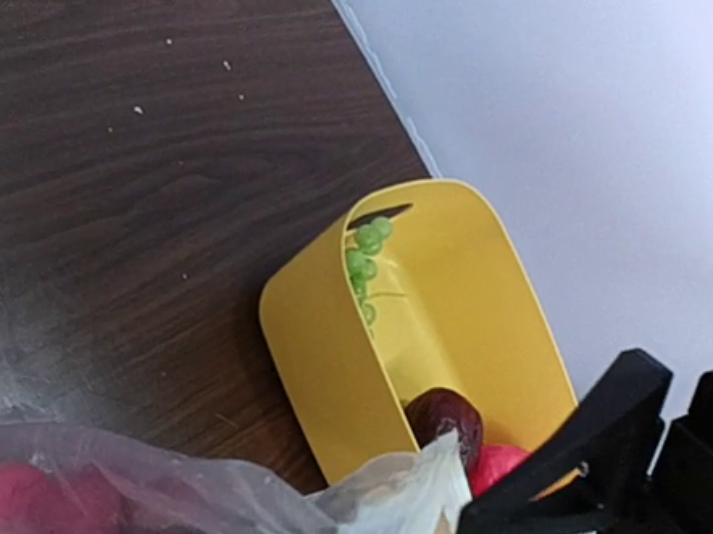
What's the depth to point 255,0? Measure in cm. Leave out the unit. 52.5
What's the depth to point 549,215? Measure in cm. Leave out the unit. 61.1
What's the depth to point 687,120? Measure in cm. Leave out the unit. 48.8
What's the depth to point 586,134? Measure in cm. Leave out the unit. 55.9
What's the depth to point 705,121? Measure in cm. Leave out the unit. 47.7
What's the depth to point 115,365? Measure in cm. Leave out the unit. 30.8
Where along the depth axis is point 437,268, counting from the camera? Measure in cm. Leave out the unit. 49.6
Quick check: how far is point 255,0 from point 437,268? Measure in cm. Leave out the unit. 33.9
